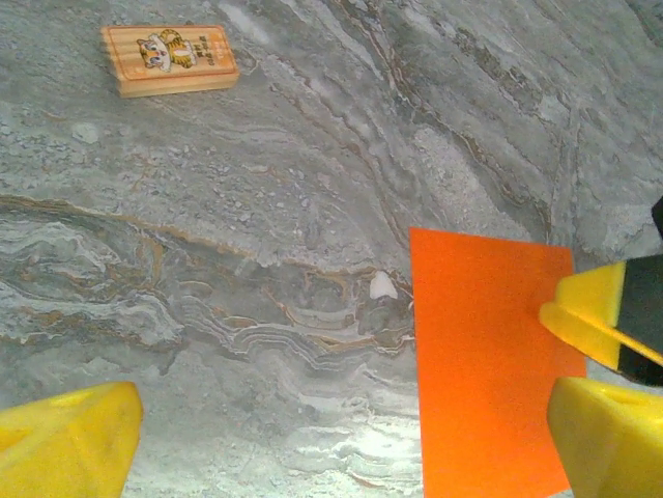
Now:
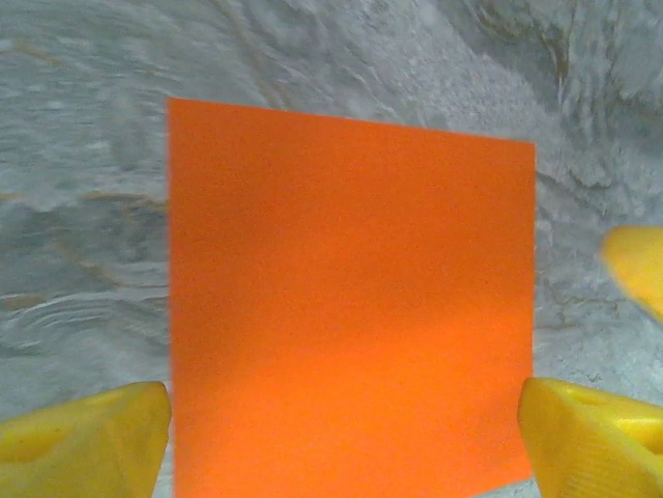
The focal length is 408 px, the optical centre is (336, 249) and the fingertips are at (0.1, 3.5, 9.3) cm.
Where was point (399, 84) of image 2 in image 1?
[457, 222]
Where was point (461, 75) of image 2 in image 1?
[491, 222]
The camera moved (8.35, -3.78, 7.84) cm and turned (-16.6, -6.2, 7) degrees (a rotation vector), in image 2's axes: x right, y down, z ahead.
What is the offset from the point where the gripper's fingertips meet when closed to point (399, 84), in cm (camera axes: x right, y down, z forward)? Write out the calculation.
Match in image 1: (457, 222)
Lens distortion: small
Without the rotation = (457, 222) rotated by (16.6, 6.2, -7) degrees = (505, 74)
Disparity in x = 505 − 399 = 106 px
Pixels from centre = 505 − 336 = 169 px
Depth = (focal length × move right − pixels from centre × move ahead) / disparity = (408 × 8.35 − 169 × 7.84) / 106 = (3406.8 − 1324.96) / 106 = 2081.84 / 106 = 19.6 cm
Right of the camera = (x − centre x) × depth / focal length = (399 − 336) × 19.6 / 408 = 3.0 cm
Down from the camera = (y − centre y) × depth / focal length = (84 − 249) × 19.6 / 408 = -7.9 cm
From the fingertips = (right, down, depth) − fingertips = (3.0, -7.9, 19.6) − (0.1, 3.5, 9.3) = (2.9, -11.4, 10.3) cm
If I closed now, would that point be between the fingertips? no
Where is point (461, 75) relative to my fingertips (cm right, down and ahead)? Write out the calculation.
Match in image 1: (491, 222)
Lens distortion: small
Without the rotation = (491, 222) rotated by (16.6, 6.2, -7) degrees = (545, 68)
Disparity in x = 545 − 461 = 84 px
Pixels from centre = 545 − 336 = 209 px
Depth = (focal length × move right − pixels from centre × move ahead) / disparity = (408 × 8.35 − 209 × 7.84) / 84 = (3406.8 − 1638.56) / 84 = 1768.24 / 84 = 21.1 cm
Right of the camera = (x − centre x) × depth / focal length = (461 − 336) × 21.1 / 408 = 6.5 cm
Down from the camera = (y − centre y) × depth / focal length = (75 − 249) × 21.1 / 408 = -9.0 cm
From the fingertips = (right, down, depth) − fingertips = (6.5, -9.0, 21.1) − (0.1, 3.5, 9.3) = (6.4, -12.5, 11.8) cm
If I closed now, would that point be between the fingertips? no
